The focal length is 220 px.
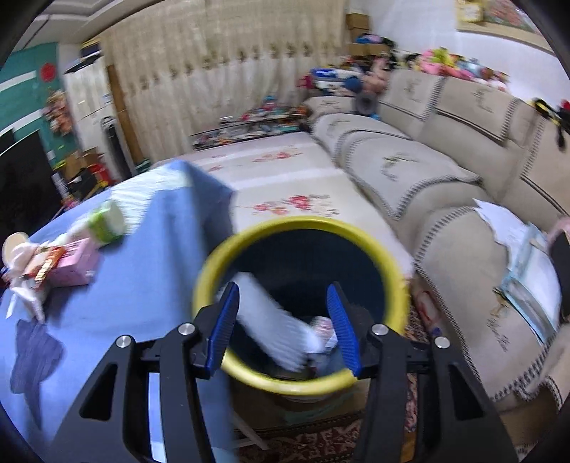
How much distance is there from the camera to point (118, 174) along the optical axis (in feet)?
6.309

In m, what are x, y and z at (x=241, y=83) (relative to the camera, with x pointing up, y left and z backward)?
(1.806, 0.492, -2.155)

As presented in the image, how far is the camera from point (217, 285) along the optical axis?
0.260 meters

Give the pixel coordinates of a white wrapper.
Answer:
[274, 321]

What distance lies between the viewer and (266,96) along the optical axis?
230.7 cm

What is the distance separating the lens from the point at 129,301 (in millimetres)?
177

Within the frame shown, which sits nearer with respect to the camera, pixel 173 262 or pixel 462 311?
pixel 173 262

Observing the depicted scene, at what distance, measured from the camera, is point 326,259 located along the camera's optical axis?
1.060ft

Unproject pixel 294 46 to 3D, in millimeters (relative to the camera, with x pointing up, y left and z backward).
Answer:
(2207, -144, -1876)

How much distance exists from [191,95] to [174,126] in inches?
17.45

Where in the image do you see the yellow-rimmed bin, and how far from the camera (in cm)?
(301, 306), 40.6 cm

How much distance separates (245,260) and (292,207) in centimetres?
89.0

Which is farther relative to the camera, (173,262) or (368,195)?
(368,195)

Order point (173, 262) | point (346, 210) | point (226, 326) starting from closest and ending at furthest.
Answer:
point (226, 326) → point (173, 262) → point (346, 210)

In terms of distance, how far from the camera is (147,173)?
14.03 inches

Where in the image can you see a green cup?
[107,223]

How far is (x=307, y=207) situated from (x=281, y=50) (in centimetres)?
214.9

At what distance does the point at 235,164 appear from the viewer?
1728 mm

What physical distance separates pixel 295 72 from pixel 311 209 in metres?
2.074

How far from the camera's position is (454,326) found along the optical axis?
48.0cm
